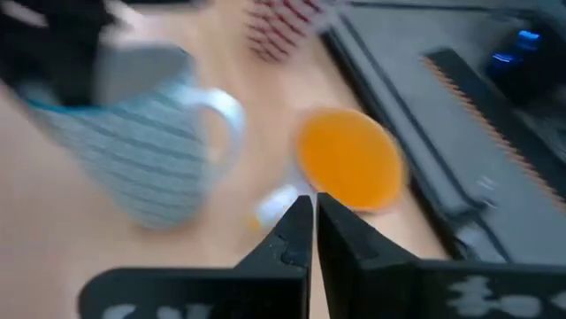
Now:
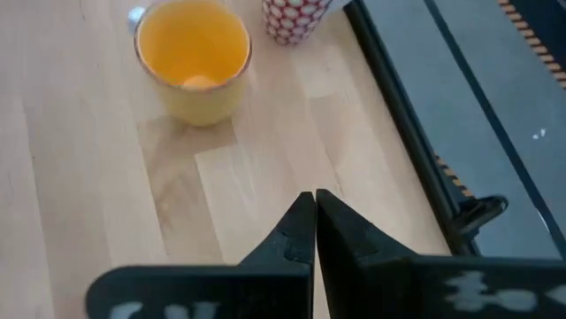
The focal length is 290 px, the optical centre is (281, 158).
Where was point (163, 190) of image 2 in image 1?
hidden
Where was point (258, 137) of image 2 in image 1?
[250, 142]
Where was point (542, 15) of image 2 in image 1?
[470, 86]
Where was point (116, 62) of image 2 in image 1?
hidden
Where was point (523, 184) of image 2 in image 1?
[483, 230]
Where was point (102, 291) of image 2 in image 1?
on the gripper
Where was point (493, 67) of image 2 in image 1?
[440, 125]
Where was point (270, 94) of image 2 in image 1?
[260, 104]
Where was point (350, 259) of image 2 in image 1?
on the gripper
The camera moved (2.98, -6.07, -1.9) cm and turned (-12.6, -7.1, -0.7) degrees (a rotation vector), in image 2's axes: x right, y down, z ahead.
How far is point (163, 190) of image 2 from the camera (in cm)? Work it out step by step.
In image 1: hidden, so can't triangulate
Estimated depth ~ 27.7 cm
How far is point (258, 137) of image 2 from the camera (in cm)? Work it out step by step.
In image 1: (250, 142)
Lens distortion: small
With the camera's turn undone = (250, 142) rotated by (12.6, 7.1, 0.7) degrees = (286, 76)
Disparity in y = 76 - 137 = -61 px
Pixels from centre = 76 - 158 = -82 px
Depth = (focal length * move down - pixels from centre * move ahead) / disparity = (290 * (-6.07) - (-82) * (-1.9)) / (-61) = (-1760.3 - 155.8) / (-61) = -1916.1 / (-61) = 31.4 cm
